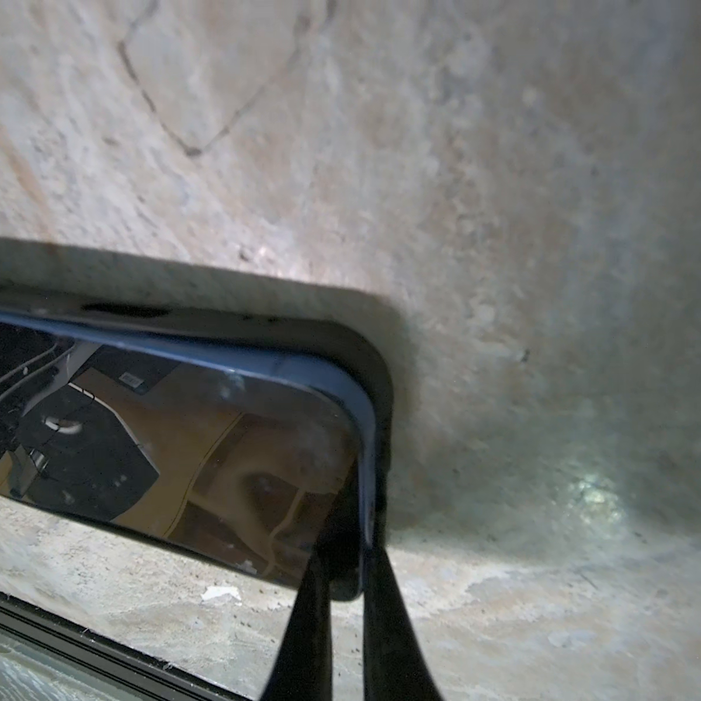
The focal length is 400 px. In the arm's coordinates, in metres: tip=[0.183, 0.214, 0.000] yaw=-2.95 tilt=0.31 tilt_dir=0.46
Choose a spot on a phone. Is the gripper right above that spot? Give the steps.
Phone: at (191, 429)
Spot straight below the gripper: (341, 567)
Gap right in the picture ≈ -0.036 m
Gap up in the picture ≈ 0.030 m
Picture right, in the arm's axes = (cos(yaw), sin(yaw)) = (cos(-2.95), sin(-2.95)) = (-0.982, -0.190)
Picture up, in the arm's axes = (-sin(yaw), cos(yaw)) = (0.190, -0.982)
Move = gap right * picture right + gap up * picture up = -0.036 * (-0.982, -0.190) + 0.030 * (0.190, -0.982) = (0.041, -0.023) m
New position = tip + move = (0.183, 0.214) + (0.041, -0.023) = (0.224, 0.191) m
Length of the move = sqrt(0.041^2 + (-0.023)^2) = 0.047 m
Lined up (within 0.02 m)? 0.047 >= 0.02, so no
